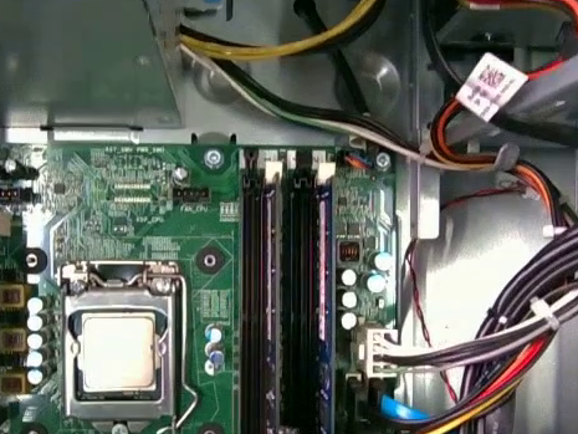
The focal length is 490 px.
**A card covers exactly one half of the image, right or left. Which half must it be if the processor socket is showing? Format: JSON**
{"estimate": "right"}

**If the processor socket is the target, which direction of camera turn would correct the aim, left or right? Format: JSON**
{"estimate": "left"}

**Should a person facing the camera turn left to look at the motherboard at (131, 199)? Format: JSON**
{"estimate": "no"}

